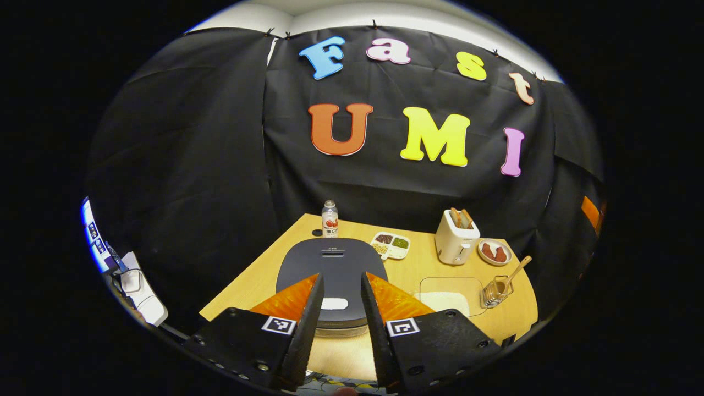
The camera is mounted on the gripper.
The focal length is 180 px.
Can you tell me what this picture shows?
A gripper with open orange-tipped jaws faces a wooden table holding a dark rounded appliance, a bottle, a white toaster and dishes of food, with colourful letters spelling "Fast UMI" on a black curtain behind.

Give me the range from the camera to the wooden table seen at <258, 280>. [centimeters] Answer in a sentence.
Its depth is about 43 centimeters.

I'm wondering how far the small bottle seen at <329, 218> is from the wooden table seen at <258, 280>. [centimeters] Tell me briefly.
Somewhere around 35 centimeters.

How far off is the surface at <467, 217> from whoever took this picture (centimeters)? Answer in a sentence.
Its depth is about 57 centimeters.

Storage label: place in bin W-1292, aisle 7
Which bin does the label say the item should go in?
The item should go in bin W-1292.

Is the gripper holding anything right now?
No, the gripper's jaws are open and don't appear to be holding anything.

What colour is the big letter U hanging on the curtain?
Orange-red

